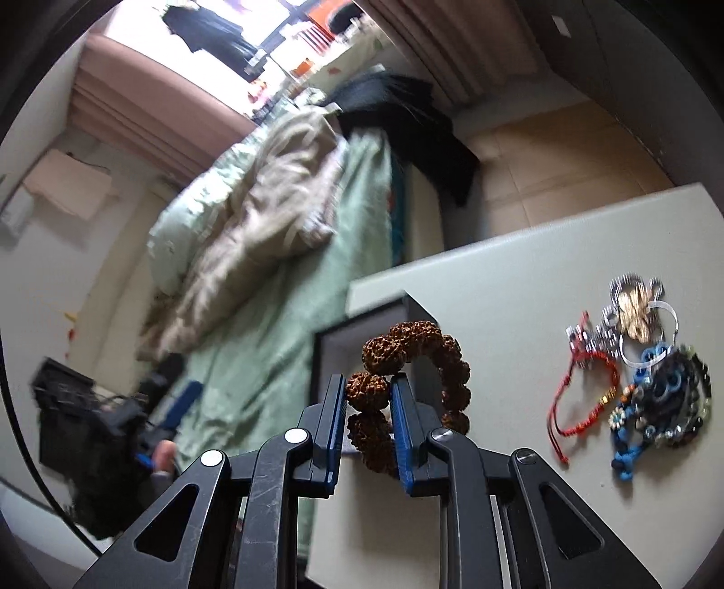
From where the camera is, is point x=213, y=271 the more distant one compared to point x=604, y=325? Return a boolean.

true

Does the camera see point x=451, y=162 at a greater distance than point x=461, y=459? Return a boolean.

true

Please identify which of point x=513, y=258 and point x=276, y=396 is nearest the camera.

point x=513, y=258

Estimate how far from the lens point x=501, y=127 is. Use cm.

91.5

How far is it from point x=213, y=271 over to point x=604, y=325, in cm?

76.2

